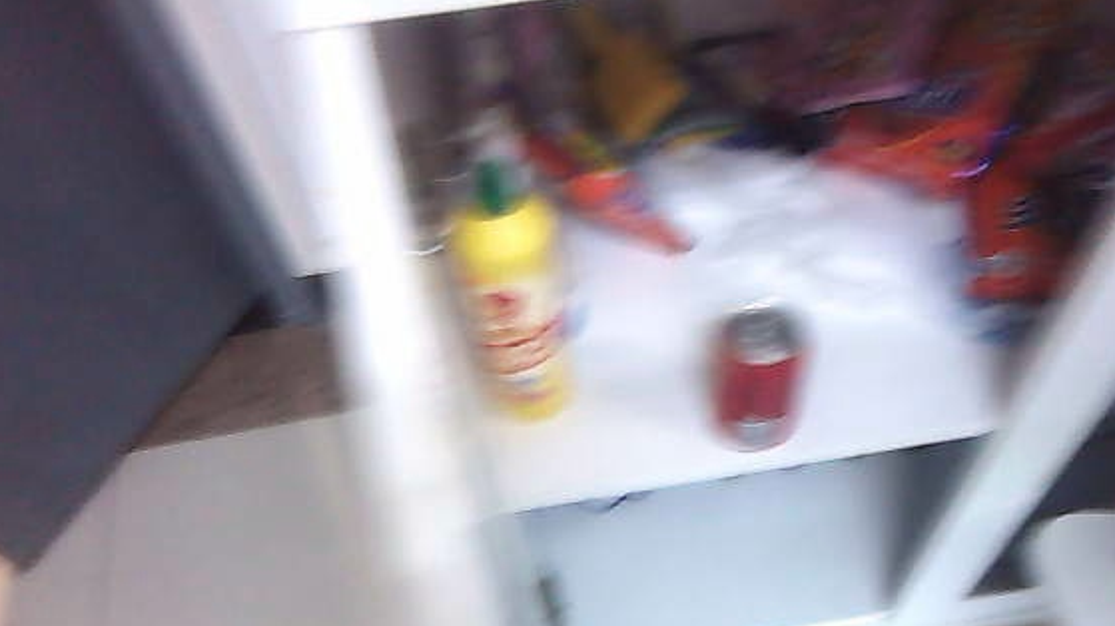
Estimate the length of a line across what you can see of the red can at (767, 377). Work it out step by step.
Real size ≈ 5.7 cm
Endpoints: (715, 377), (798, 377)
Size in the image = 798 − 715 = 83 px
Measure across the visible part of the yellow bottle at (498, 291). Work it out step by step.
Real size ≈ 6.5 cm
Endpoints: (463, 295), (560, 285)
Size in the image = √((560 − 463)² + (295 − 285)²) = 98 px
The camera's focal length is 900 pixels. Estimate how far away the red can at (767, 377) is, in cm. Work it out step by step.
Distance = focal length × real size ÷ size in the image = 900 × 5.7 ÷ 83 = 61.8 cm
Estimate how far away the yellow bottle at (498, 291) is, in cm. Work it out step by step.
Distance = focal length × real size ÷ size in the image = 900 × 6.5 ÷ 98 = 59.7 cm
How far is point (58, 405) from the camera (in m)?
1.16
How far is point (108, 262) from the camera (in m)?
1.14
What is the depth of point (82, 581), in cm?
121.2
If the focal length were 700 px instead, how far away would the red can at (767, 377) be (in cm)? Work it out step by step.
Distance = focal length × real size ÷ size in the image = 700 × 5.7 ÷ 83 = 48.1 cm
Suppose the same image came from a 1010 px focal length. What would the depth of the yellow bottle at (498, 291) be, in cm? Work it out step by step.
Distance = focal length × real size ÷ size in the image = 1010 × 6.5 ÷ 98 = 67.0 cm
